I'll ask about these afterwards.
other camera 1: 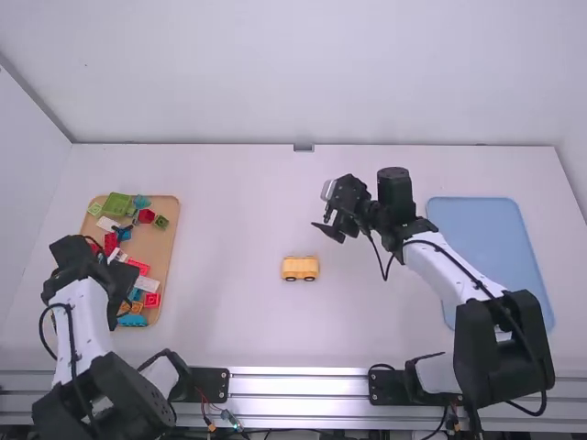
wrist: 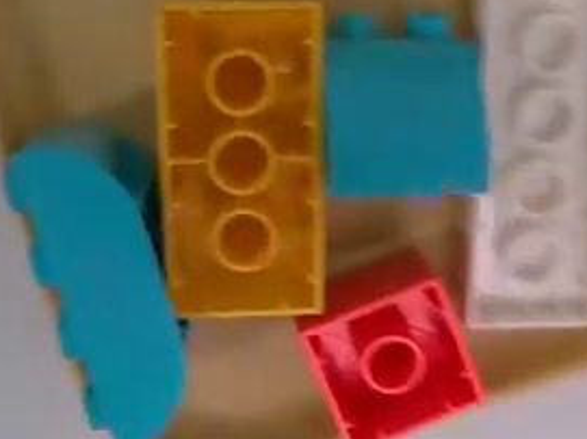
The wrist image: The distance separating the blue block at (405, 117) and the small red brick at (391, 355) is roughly 57 millimetres.
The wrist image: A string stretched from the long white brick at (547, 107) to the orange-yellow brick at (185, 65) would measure 78 millimetres.
